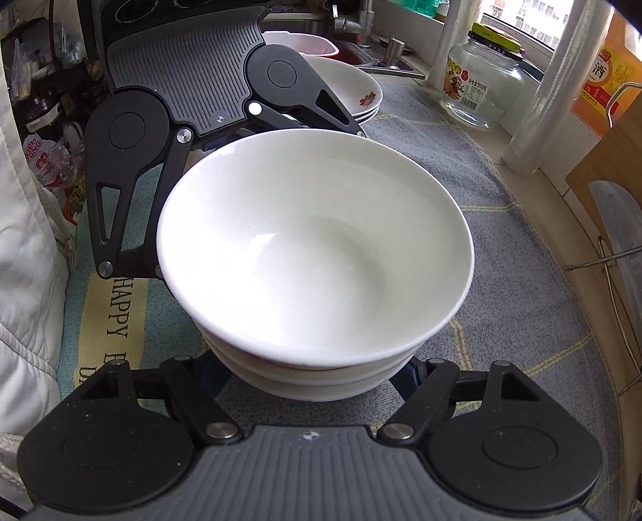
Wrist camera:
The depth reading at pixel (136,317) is 169 millimeters.
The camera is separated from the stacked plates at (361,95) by 278 millimeters.
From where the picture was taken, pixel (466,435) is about 51 millimeters away.
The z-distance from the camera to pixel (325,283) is 128 millimeters.
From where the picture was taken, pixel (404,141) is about 288 millimeters away.
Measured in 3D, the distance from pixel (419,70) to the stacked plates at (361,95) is 300 millimeters.
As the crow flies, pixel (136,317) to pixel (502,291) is 266 millimeters.
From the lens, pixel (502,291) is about 200 millimeters away.
